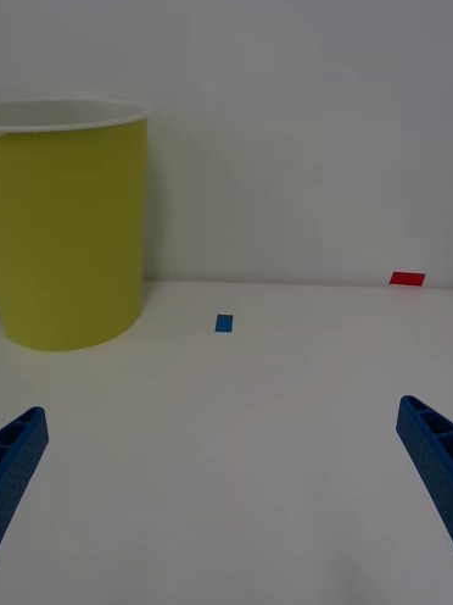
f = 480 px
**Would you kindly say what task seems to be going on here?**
Possibly putting small coloured pieces into a container

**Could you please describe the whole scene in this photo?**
A yellow-green round container with a pale interior stands at the left on a white surface, in front of a plain pale wall. A small blue square and a small red piece also lie on the surface. The tips of two dark blue gripper fingers show at the left and right edges.

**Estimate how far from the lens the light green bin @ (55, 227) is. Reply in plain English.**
Somewhere near 42.4 centimetres.

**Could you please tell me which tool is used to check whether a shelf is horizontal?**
A spirit level

